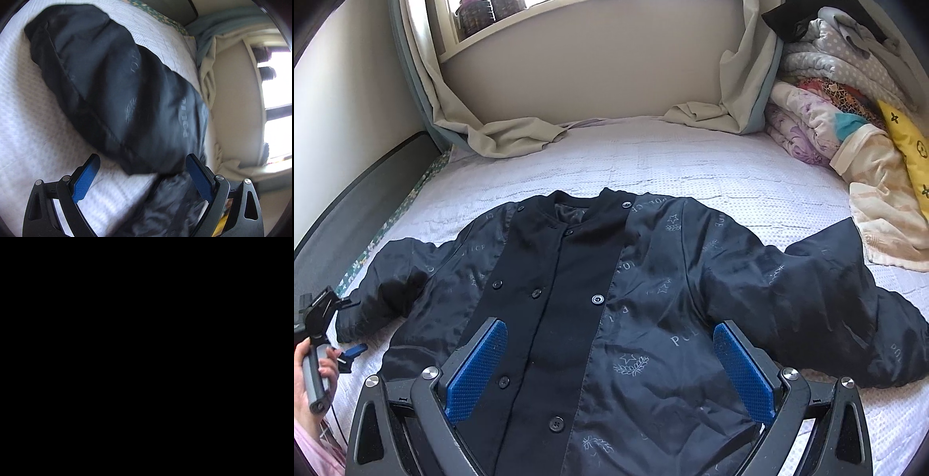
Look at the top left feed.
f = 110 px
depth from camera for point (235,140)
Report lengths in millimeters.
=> It's 755 mm away.
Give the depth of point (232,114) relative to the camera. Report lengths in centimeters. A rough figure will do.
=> It's 71 cm away.
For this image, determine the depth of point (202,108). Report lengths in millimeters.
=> Looks like 172 mm.
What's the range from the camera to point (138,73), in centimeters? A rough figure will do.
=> I'd estimate 11 cm.
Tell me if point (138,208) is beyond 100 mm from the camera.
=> yes
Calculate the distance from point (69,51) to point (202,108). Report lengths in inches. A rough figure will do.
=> Looks like 8 in.
